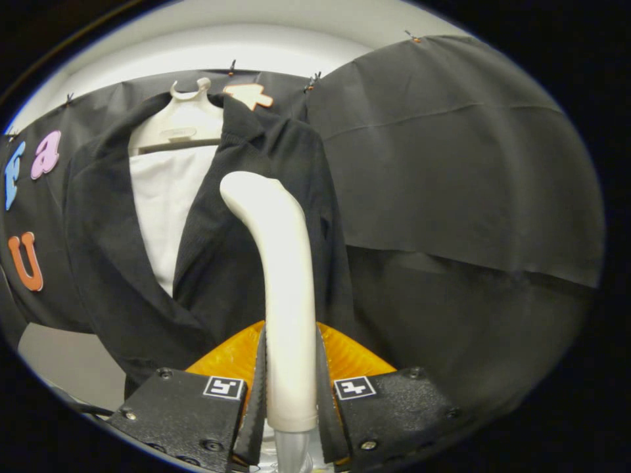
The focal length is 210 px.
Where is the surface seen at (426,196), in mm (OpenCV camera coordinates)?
(257, -104, 429)

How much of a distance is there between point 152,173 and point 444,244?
53.7 cm

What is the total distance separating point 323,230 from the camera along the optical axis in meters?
0.296

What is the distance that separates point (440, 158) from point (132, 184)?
55.7cm

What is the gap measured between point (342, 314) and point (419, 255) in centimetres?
27.1

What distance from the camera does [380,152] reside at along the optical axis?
514mm

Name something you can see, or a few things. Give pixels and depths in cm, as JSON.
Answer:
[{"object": "garment steamer", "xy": [279, 275], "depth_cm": 11.9}]

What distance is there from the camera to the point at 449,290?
413mm

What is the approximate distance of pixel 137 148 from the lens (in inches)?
7.16

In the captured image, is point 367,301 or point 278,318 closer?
point 278,318

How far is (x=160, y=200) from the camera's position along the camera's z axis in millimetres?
196

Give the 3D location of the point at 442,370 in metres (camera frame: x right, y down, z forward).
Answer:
(0.397, 0.448, 0.409)

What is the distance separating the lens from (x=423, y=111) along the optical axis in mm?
375

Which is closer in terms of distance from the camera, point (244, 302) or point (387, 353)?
point (244, 302)

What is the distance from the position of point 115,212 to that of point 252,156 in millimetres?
185

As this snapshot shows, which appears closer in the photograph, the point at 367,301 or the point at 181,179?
the point at 181,179

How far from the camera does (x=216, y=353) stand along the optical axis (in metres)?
0.086

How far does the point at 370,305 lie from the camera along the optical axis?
0.646 m
